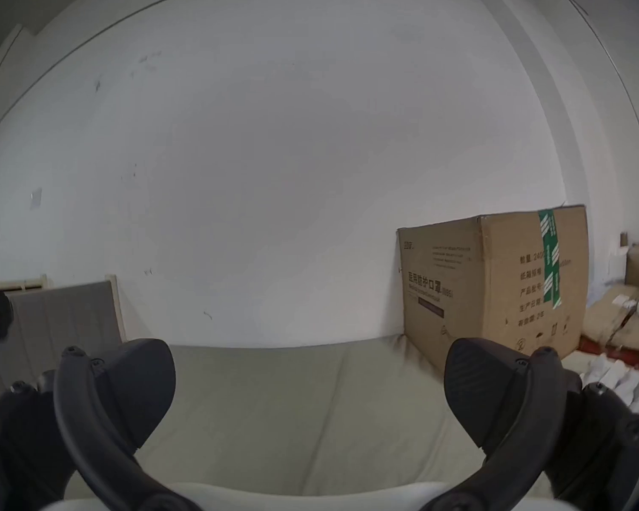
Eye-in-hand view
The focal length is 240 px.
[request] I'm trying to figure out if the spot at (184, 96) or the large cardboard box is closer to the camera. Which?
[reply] the large cardboard box
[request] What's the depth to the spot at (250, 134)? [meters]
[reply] 1.038 meters
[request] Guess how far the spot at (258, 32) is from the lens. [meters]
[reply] 0.999 meters
